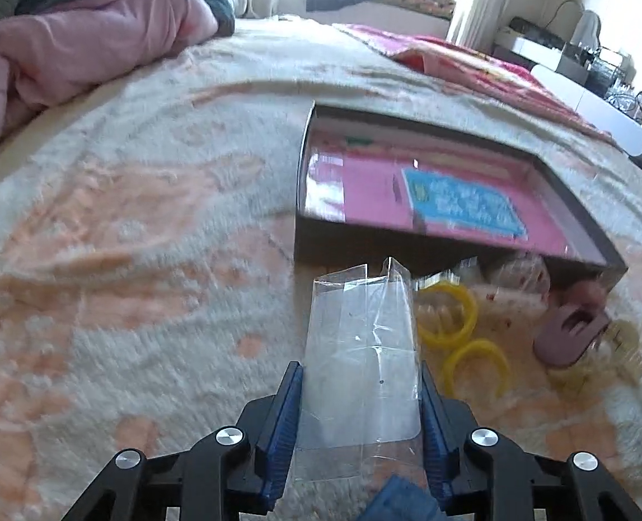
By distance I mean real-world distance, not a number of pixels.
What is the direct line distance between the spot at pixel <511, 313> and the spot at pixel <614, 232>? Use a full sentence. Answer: The estimated distance from the spot at pixel <614, 232> to the spot at pixel <511, 313> is 34.9 centimetres.
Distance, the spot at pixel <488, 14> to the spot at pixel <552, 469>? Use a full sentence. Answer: The Euclidean distance from the spot at pixel <488, 14> to the spot at pixel <552, 469> measures 318.3 centimetres.
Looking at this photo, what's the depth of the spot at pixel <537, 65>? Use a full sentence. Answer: The distance between the camera and the spot at pixel <537, 65> comes out to 182.1 centimetres.
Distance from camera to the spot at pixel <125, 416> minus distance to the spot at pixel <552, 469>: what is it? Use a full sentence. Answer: From the camera, the spot at pixel <125, 416> is more distant than the spot at pixel <552, 469> by 8.0 centimetres.
